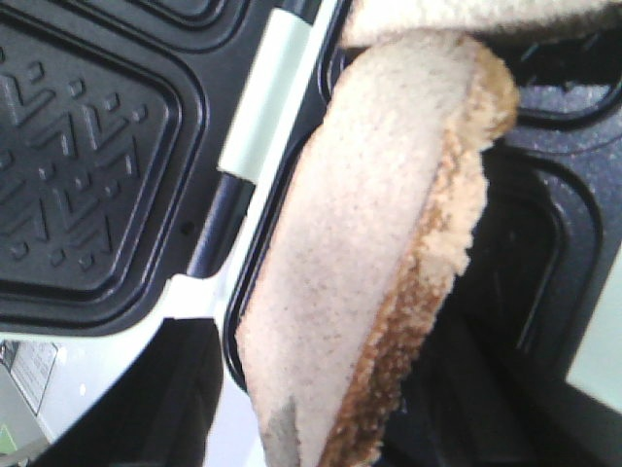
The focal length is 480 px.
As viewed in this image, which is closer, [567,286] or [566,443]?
[566,443]

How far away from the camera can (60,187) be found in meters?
0.18

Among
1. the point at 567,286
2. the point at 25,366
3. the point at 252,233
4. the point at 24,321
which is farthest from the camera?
the point at 25,366

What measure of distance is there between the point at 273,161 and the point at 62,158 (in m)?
0.09

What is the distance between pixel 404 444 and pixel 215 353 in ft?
0.27

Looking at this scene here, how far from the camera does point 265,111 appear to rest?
0.22m

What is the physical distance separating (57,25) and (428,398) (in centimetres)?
16.9

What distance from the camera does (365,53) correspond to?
0.15m

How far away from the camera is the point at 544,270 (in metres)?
0.14

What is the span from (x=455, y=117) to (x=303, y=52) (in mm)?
132

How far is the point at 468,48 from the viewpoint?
0.11 metres

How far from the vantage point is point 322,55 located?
0.701ft

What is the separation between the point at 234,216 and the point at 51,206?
0.249 feet

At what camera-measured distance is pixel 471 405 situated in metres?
0.09

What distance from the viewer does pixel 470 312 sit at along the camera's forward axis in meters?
0.15

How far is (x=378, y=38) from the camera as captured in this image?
177 mm

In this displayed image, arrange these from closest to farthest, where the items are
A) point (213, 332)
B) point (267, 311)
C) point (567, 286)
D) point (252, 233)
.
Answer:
point (213, 332) → point (567, 286) → point (267, 311) → point (252, 233)

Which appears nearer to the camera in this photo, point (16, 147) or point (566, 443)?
point (566, 443)

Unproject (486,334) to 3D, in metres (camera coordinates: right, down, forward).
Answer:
(0.039, 0.024, 0.104)

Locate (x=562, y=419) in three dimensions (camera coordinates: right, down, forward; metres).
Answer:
(0.039, 0.030, 0.073)

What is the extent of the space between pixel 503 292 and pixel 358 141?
66 mm

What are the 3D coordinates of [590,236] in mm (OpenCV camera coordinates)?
(78, 4, 134)

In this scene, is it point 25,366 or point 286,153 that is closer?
point 286,153
